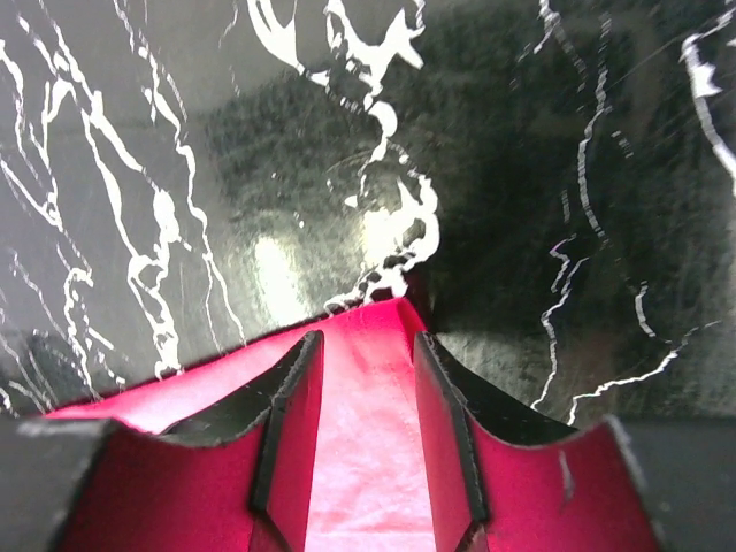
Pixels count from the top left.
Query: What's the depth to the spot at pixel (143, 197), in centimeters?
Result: It's 18.4 cm away.
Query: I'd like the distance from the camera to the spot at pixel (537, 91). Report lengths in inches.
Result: Maybe 4.6 in.
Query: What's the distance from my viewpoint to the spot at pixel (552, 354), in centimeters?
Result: Roughly 14.3 cm from the viewpoint.
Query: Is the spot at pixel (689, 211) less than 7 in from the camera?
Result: yes
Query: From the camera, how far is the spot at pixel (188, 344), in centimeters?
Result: Estimated at 21.0 cm.
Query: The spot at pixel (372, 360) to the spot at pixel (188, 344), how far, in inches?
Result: It's about 3.8 in.
